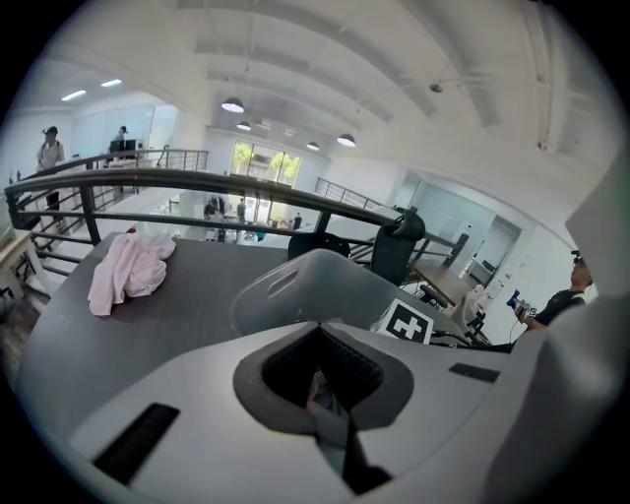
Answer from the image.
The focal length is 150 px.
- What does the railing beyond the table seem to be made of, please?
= It seems to be made of dark-painted metal.
- depth check: the spot at (188, 335) vs the spot at (320, 139), which is farther
= spot at (320, 139)
- Calculate the distance from the spot at (344, 290) to the spot at (320, 139). (in metres) Leave out the unit.
= 6.945
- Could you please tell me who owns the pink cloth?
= Sorry, the photo can't show that.
- how far apart the black railing at (196, 181) and the spot at (214, 261)
(in metres) Leave out the unit.
= 0.346
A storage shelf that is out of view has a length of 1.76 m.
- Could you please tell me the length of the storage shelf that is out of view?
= The storage shelf is 1.76 m long.
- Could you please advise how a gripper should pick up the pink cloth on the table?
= Pinch a raised fold of the cloth gently and lift it slowly.
- What distance is the black railing at (196, 181) from the camera at in metres? Leave out the unit.
= 0.485
